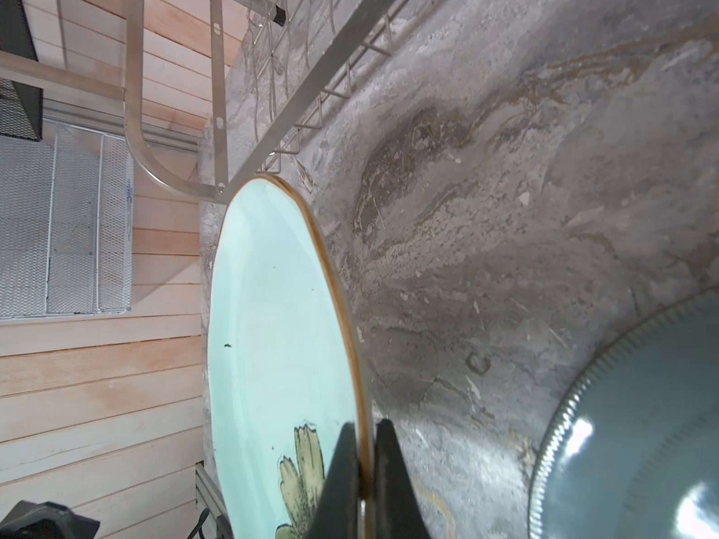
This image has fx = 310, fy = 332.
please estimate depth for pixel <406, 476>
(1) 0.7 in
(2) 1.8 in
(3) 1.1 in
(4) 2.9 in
4
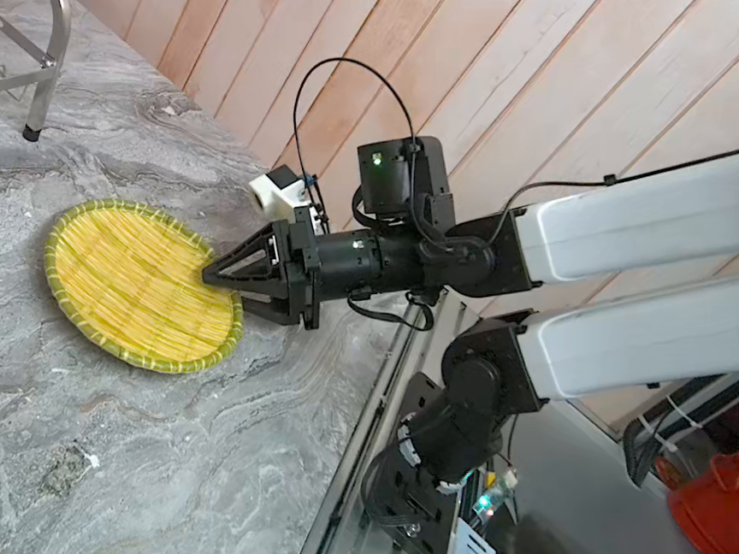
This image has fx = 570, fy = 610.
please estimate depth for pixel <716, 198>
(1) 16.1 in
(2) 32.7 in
1
